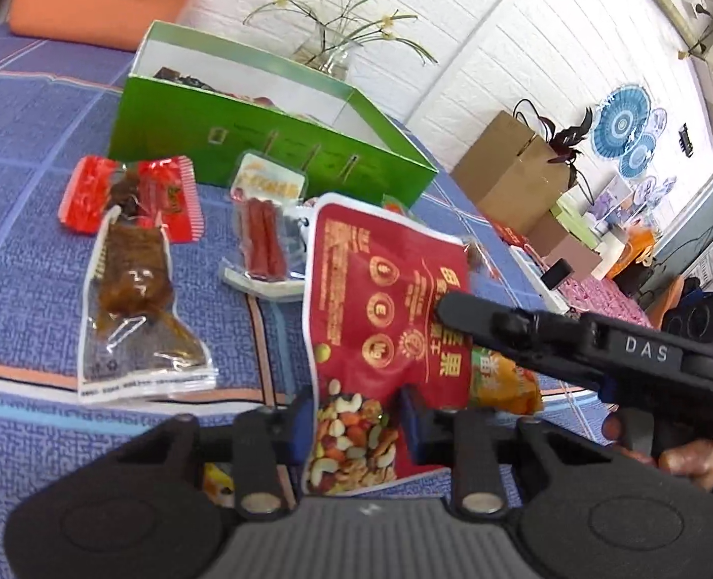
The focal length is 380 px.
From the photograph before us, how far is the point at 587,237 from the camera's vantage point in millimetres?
1058

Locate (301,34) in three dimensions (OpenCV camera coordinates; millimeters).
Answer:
(-114, -506, 620)

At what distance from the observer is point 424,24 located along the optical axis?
65.7 centimetres

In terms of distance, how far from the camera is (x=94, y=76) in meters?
0.279

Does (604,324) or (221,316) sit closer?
(604,324)

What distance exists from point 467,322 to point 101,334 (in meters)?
0.164

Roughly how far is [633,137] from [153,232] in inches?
59.20

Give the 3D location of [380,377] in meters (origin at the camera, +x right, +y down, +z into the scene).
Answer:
(0.010, 0.037, 0.154)

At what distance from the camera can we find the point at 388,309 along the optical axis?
0.162m

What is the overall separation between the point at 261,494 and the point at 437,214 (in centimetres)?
45.1

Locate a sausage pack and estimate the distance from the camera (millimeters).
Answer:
[260,232], 238 millimeters

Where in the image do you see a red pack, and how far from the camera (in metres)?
[158, 198], 0.204 metres

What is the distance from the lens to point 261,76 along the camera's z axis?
38.6cm

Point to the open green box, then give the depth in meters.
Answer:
(260, 132), 0.240 meters

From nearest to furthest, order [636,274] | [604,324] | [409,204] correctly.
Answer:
[604,324] → [409,204] → [636,274]

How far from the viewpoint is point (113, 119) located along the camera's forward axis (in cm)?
24.9

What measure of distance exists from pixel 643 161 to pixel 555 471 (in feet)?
5.381

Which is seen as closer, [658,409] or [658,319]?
[658,409]

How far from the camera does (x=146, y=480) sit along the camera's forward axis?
58 mm

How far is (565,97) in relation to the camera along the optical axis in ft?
2.826
